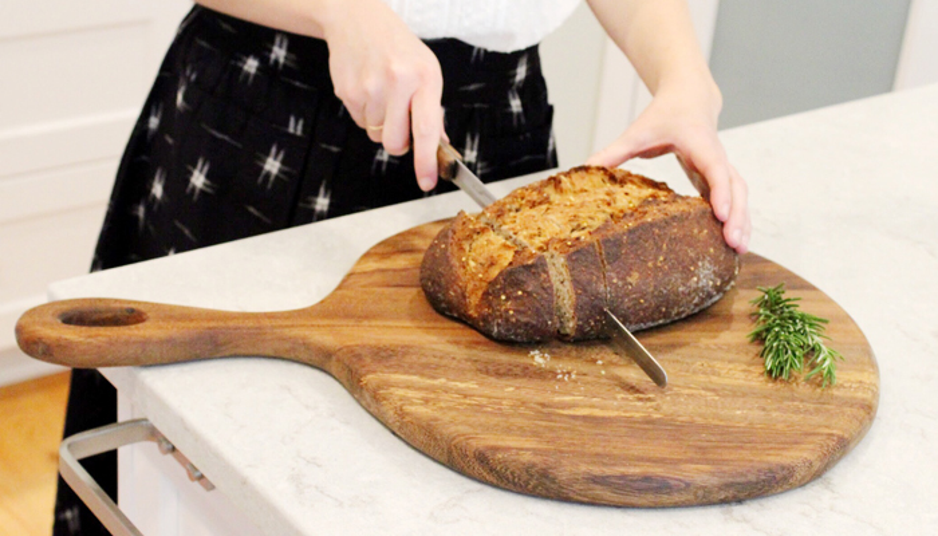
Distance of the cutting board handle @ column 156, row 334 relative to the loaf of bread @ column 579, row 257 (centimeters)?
~30.1 centimeters
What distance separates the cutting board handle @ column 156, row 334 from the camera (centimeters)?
~105.8 centimeters
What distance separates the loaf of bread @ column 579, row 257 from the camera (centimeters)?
~110.6 centimeters
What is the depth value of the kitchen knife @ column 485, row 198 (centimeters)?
~120.6 centimeters
